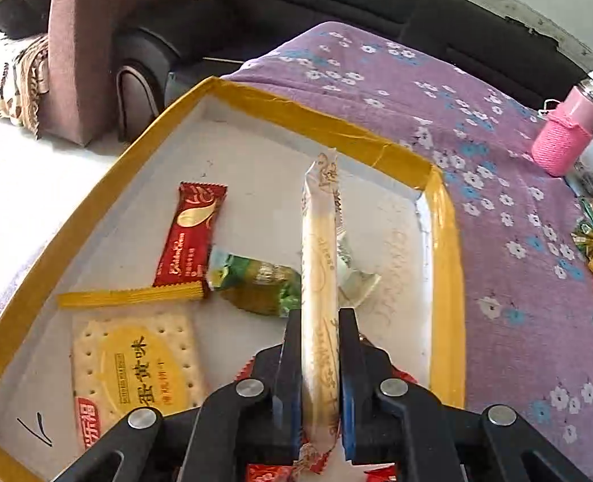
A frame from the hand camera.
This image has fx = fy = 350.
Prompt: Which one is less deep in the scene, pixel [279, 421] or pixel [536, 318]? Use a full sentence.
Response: Of pixel [279, 421] and pixel [536, 318], the one in front from the camera's view is pixel [279, 421].

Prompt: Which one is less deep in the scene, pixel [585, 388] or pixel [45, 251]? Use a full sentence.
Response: Of pixel [585, 388] and pixel [45, 251], the one in front from the camera's view is pixel [45, 251].

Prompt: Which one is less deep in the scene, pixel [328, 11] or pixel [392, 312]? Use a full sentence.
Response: Of pixel [328, 11] and pixel [392, 312], the one in front from the camera's view is pixel [392, 312].

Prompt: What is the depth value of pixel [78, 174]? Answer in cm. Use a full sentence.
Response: The estimated depth of pixel [78, 174] from the camera is 116.0 centimeters.

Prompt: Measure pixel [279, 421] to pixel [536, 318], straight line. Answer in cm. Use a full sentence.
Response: Between pixel [279, 421] and pixel [536, 318], the distance is 29.4 centimeters.

